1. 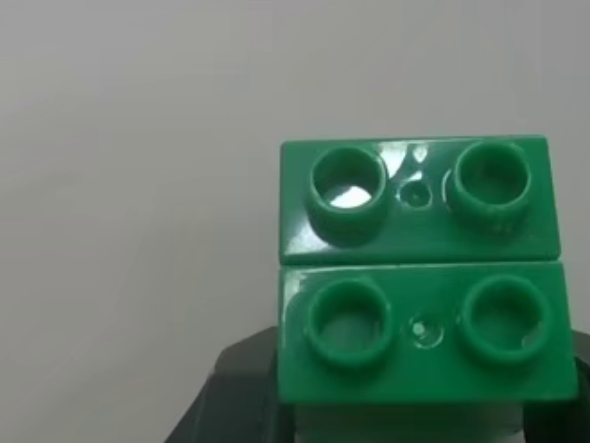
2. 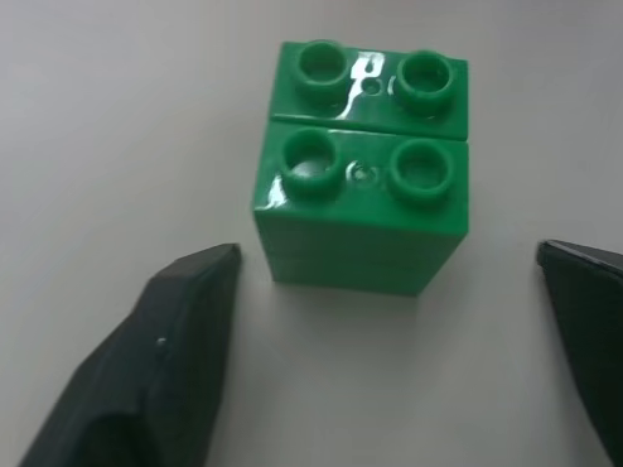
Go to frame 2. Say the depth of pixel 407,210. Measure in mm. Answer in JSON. {"value_mm": 74}
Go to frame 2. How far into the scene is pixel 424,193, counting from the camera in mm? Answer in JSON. {"value_mm": 71}
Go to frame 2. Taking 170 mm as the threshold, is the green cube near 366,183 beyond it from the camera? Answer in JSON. {"value": false}
